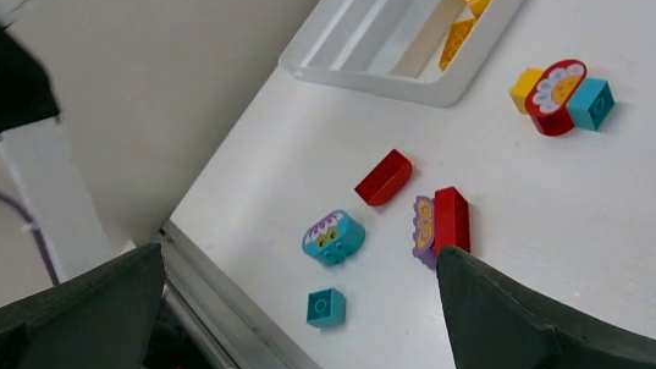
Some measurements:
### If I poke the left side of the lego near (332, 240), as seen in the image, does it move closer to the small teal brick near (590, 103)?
yes

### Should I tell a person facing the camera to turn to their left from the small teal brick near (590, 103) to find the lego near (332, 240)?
no

